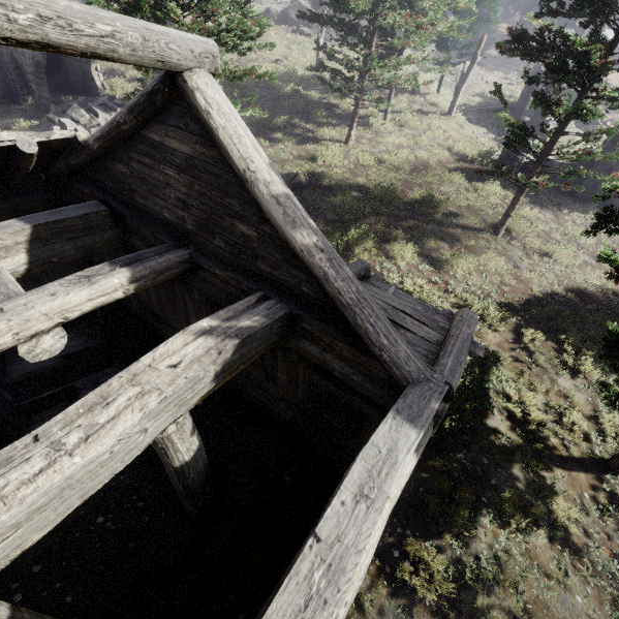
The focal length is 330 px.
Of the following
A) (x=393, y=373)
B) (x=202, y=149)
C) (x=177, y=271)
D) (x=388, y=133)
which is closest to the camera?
(x=393, y=373)

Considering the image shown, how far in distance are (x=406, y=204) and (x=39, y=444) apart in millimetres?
15894

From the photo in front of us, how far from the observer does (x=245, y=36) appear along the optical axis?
981 cm

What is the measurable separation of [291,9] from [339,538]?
5179cm

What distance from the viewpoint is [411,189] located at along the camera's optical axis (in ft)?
56.1

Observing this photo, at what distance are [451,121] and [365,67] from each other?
33.4ft

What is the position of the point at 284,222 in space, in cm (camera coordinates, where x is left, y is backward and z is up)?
(31, -414, 109)

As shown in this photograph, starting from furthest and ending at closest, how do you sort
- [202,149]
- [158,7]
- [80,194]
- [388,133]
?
[388,133] > [158,7] > [80,194] > [202,149]

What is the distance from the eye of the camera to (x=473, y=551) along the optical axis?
630 centimetres

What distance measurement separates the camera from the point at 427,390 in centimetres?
394

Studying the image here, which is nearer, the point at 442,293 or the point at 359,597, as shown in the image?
the point at 359,597

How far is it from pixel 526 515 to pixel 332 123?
22.7 metres

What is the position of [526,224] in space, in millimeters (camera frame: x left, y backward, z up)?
(-10583, -16049, 4153)

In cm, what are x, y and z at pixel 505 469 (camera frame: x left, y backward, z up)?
(-443, -750, -361)

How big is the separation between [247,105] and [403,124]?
11003 mm

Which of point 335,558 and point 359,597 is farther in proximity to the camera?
point 359,597

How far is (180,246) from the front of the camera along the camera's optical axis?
5.68 m

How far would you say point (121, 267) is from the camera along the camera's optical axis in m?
5.01

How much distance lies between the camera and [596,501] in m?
7.43

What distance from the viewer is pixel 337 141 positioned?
795 inches

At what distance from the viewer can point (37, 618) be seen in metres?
3.79

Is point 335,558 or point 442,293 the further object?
point 442,293

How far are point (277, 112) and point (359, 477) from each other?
949 inches
